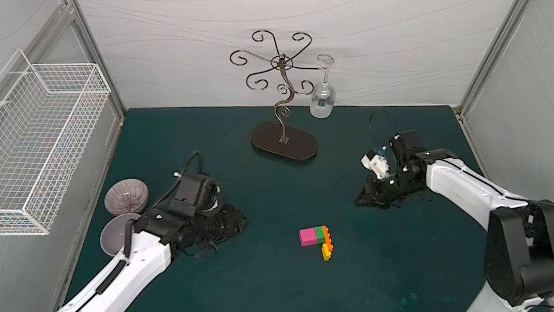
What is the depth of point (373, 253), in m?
0.90
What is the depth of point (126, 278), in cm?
48.7
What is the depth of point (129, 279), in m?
0.48
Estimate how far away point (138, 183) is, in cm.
100.0
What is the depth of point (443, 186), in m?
0.65
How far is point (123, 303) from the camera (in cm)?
48.1
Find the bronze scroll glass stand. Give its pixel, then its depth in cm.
(276, 138), 112.9 cm
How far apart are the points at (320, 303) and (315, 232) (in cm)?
16.8
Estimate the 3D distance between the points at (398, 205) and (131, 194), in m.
0.70
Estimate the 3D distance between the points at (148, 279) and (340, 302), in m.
0.49
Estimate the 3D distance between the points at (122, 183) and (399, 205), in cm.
73.4
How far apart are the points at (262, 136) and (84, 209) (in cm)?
56.1
